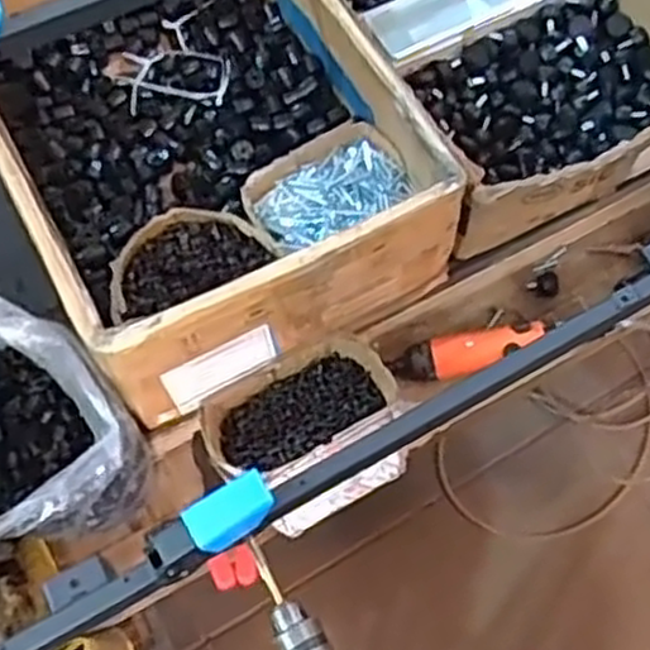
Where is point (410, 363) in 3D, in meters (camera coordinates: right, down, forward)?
(0.088, 0.038, 0.911)

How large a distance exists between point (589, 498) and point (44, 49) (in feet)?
3.409

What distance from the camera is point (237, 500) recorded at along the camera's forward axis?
58.2 cm

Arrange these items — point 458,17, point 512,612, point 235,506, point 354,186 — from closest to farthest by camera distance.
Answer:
1. point 235,506
2. point 354,186
3. point 458,17
4. point 512,612

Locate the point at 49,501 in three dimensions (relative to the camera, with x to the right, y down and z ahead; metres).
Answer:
(-0.211, 0.137, 0.747)

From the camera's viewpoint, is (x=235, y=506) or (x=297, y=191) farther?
(x=297, y=191)

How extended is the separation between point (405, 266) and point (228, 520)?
1.113 feet

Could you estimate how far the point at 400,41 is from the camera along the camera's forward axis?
970mm

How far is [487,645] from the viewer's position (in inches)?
57.31

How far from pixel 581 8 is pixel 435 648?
0.995 m

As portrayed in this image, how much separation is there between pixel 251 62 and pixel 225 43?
0.040 meters

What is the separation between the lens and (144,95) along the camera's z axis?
1.017m

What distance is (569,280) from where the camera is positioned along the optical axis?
0.979 metres

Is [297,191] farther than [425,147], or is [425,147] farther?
[297,191]

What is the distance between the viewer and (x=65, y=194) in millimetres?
963

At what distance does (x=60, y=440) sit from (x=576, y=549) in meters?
0.937

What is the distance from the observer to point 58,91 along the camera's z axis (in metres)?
1.012

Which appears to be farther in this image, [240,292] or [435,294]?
[435,294]

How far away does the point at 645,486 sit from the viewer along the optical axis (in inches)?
56.60

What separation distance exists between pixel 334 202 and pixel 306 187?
0.110 ft

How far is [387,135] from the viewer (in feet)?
2.950

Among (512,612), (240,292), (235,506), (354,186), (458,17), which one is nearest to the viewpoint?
(235,506)

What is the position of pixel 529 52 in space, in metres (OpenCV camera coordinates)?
(0.232, -0.308, 1.004)
